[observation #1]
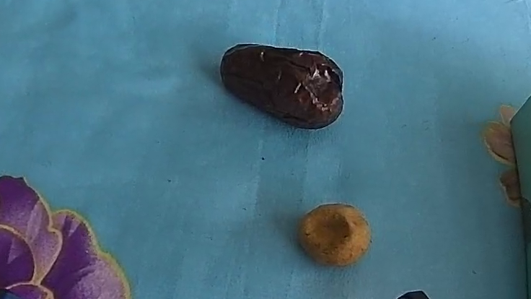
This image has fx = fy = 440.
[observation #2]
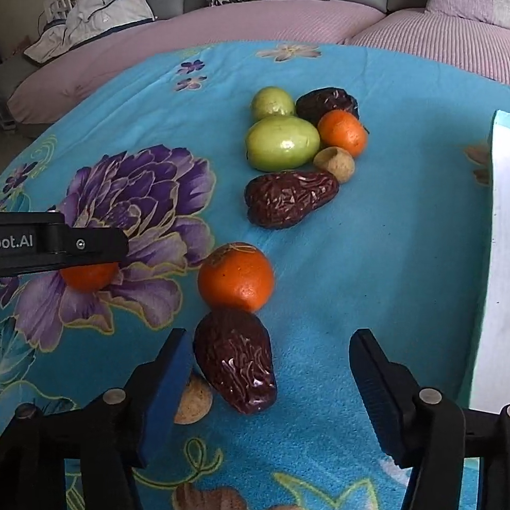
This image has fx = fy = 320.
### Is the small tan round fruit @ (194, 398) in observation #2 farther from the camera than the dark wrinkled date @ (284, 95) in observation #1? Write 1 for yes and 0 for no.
0

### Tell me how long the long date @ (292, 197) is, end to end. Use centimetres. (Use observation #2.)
5.3cm.

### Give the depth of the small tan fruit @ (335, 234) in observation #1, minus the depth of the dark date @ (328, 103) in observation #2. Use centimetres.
-6.1cm.

